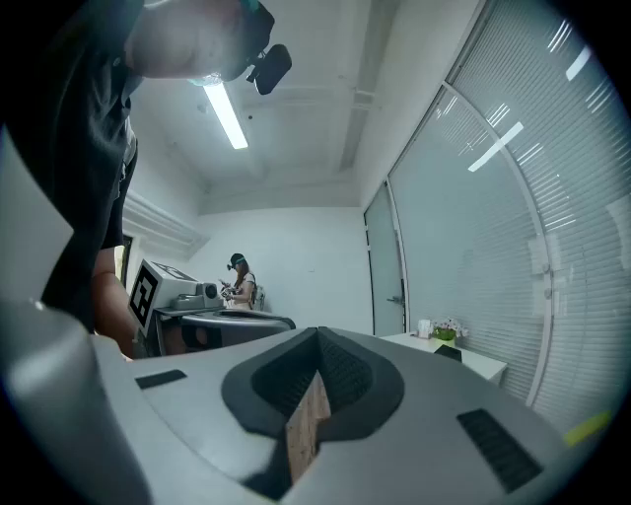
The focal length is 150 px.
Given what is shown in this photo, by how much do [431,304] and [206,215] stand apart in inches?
145.21

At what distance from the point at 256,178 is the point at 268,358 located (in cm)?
320.7

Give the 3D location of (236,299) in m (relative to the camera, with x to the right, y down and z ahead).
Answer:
(-0.954, 0.569, 1.587)

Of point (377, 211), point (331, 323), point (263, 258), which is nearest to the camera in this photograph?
point (377, 211)

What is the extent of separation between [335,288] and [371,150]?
212.8cm

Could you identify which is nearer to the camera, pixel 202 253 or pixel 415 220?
pixel 415 220

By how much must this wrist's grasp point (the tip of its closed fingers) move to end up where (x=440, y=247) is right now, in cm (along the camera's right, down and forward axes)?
(86.8, -8.1, 76.1)

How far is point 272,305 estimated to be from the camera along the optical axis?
84.91 inches

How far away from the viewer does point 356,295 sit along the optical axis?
7.183ft

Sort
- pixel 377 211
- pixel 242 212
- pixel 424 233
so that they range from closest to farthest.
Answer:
pixel 424 233 → pixel 377 211 → pixel 242 212

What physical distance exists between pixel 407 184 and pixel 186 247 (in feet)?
12.007

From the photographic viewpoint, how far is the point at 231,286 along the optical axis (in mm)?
1674

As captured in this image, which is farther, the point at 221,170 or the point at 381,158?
the point at 221,170

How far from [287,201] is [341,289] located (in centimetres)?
178.6

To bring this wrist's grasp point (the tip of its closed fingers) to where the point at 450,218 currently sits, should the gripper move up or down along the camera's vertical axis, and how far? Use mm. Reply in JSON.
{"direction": "up", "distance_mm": 264}

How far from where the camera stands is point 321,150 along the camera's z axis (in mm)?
2459

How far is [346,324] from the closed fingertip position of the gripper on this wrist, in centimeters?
229.3

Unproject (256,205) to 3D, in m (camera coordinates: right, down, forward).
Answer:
(-1.118, -0.846, 2.593)

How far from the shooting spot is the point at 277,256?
2343 millimetres

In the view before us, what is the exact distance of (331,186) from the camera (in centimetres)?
267.7

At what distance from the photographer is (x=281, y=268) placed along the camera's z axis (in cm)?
229.6

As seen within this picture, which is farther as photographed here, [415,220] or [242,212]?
[242,212]

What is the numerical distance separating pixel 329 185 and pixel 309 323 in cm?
241.5

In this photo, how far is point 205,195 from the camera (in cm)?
271.7

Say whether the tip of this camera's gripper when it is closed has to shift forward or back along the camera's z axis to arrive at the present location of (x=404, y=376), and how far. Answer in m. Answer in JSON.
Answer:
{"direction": "back", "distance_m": 0.061}

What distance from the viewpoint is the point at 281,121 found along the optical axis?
6.066 feet

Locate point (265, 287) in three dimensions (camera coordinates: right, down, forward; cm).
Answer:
(-80.2, 56.9, 222.2)
